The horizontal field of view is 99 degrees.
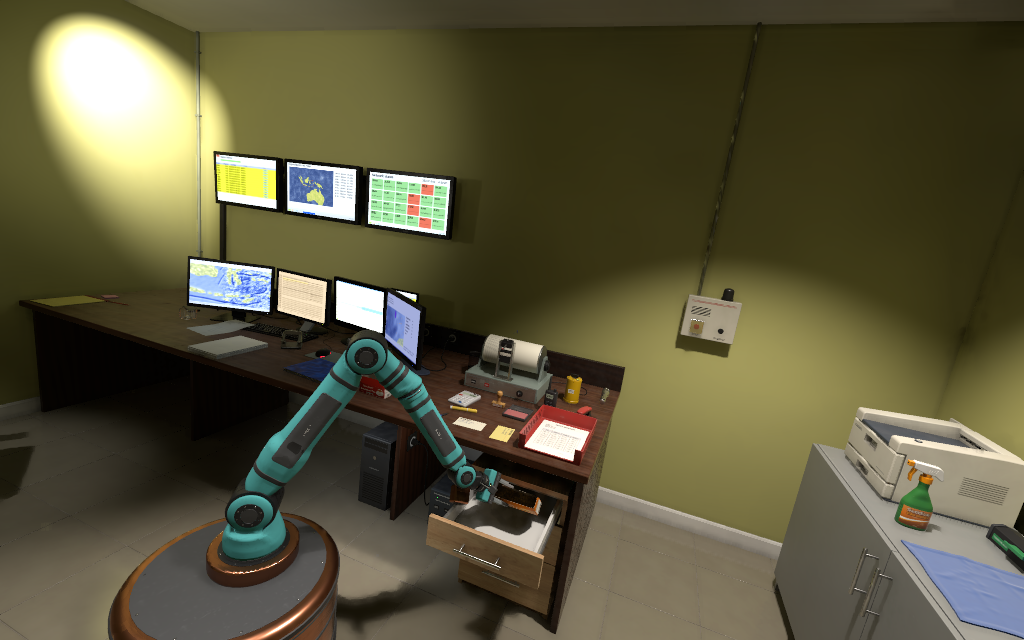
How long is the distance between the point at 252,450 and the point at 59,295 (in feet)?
5.42

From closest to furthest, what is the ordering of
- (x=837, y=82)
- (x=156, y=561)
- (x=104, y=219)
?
(x=156, y=561) < (x=837, y=82) < (x=104, y=219)

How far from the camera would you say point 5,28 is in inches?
95.68

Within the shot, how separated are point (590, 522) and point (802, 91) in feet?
8.15

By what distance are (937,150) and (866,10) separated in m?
0.69

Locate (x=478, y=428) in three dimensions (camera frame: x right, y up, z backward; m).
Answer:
(-0.141, -0.456, -1.842)

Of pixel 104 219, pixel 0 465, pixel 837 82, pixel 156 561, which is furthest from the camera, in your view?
pixel 104 219

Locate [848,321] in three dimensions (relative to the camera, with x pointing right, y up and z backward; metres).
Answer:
(1.662, -0.007, -2.164)

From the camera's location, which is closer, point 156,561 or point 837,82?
point 156,561

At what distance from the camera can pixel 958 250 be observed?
1.98m

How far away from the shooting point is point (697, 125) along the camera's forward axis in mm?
2263

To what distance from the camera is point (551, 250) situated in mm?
2620

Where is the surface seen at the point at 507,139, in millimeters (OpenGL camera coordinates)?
(-27, 1076, -2613)

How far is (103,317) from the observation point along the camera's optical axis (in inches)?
101.89

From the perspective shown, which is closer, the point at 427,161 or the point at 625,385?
the point at 625,385

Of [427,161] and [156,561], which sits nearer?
[156,561]

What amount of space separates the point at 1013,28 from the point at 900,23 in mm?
396

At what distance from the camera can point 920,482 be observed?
1435 millimetres

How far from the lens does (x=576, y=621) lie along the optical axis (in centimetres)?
186.5

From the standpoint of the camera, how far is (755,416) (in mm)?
2371

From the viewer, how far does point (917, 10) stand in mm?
1835

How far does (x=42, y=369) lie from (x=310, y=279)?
187.7 cm

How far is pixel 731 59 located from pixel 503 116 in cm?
121.9
